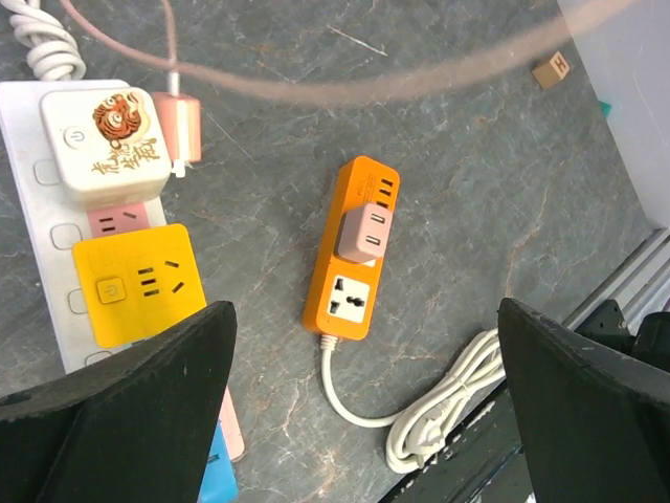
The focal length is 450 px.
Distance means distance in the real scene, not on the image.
How far apart, point to point, are the point at (x=628, y=66) and the point at (x=244, y=61)? 56.7 centimeters
Tell me which of the point at (x=208, y=80) and the point at (x=455, y=336) sits nearer to the lens. The point at (x=208, y=80)
The point at (x=654, y=160) or the point at (x=71, y=403): which one is farther away from the camera? The point at (x=654, y=160)
Next, the distance between the point at (x=208, y=80) and the point at (x=0, y=421). 36.7 centimeters
Taking the point at (x=244, y=61) as the closer one, how much farther is the point at (x=628, y=66)? 22.8 centimeters
Any idea how far the point at (x=455, y=336) is from the point at (x=71, y=403)? 42.5 centimeters
